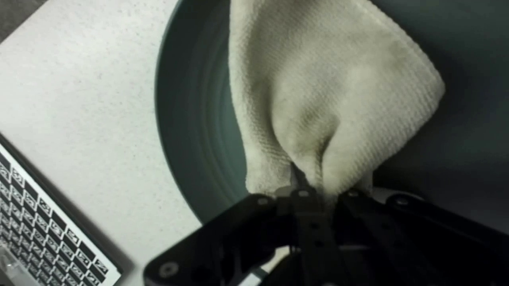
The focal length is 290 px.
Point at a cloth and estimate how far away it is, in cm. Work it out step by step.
Pixel: (342, 84)
Endpoints: (232, 99), (441, 99)
Size in pixels = 441 - 232 = 209 px
Physical size ≈ 10.1 cm
Distance = focal length · physical size / size in pixels = 290 · 10.1 / 209 = 14.0 cm
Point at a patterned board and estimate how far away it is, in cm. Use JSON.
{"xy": [47, 230], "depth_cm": 46.2}
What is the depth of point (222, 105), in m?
0.213
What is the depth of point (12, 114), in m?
0.374
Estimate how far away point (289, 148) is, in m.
0.157
